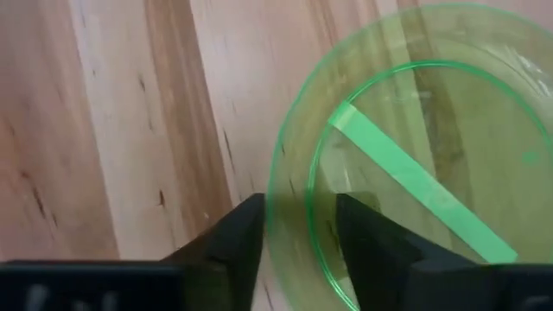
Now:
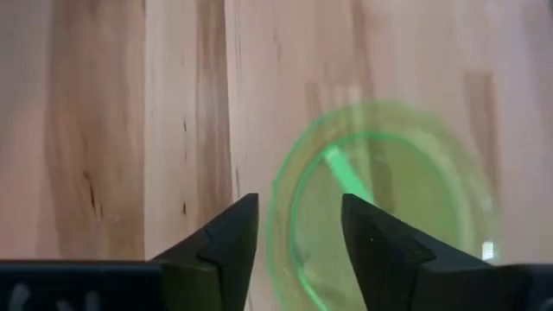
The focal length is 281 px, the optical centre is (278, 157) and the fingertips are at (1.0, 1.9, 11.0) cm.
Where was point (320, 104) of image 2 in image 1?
[335, 22]
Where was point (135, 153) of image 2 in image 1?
[81, 133]
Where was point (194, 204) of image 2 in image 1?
[173, 188]
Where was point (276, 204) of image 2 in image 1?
[285, 171]
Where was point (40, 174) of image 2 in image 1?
out of view
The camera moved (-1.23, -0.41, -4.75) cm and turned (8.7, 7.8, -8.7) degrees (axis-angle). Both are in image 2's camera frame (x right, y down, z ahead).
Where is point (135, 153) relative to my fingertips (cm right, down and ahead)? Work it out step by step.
Match in image 1: (81, 133)
Lens distortion: small
Without the rotation = (81, 133) rotated by (-8.7, -7.8, 8.7) degrees = (24, 140)
Parallax in x = 24 - 135 = -111 px
Pixels from centre = 24 - 278 = -254 px
Depth = (focal length * move right - pixels from centre * move ahead) / parallax = (281 * (-1.23) - (-254) * (-4.75)) / (-111) = (-345.63 - 1206.5) / (-111) = -1552.13 / (-111) = 14.0 cm
Right of the camera = (x - centre x) * depth / focal length = (135 - 278) * 14.0 / 281 = -7.1 cm
Down from the camera = (y - centre y) * depth / focal length = (153 - 157) * 14.0 / 281 = -0.2 cm
From the fingertips = (right, down, depth) - fingertips = (-7.1, -0.2, 14.0) - (1.0, 1.9, 11.0) = (-8.1, -2.1, 3.0) cm
Between the fingers? no
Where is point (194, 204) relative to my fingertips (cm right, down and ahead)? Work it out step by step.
Match in image 1: (173, 188)
Lens distortion: small
Without the rotation = (173, 188) rotated by (-8.7, -7.8, 8.7) degrees = (116, 215)
Parallax in x = 116 - 194 = -78 px
Pixels from centre = 116 - 278 = -162 px
Depth = (focal length * move right - pixels from centre * move ahead) / parallax = (281 * (-1.23) - (-162) * (-4.75)) / (-78) = (-345.63 - 769.5) / (-78) = -1115.13 / (-78) = 14.3 cm
Right of the camera = (x - centre x) * depth / focal length = (194 - 278) * 14.3 / 281 = -4.3 cm
Down from the camera = (y - centre y) * depth / focal length = (204 - 157) * 14.3 / 281 = 2.4 cm
From the fingertips = (right, down, depth) - fingertips = (-4.3, 2.4, 14.3) - (1.0, 1.9, 11.0) = (-5.3, 0.5, 3.3) cm
Between the fingers? no
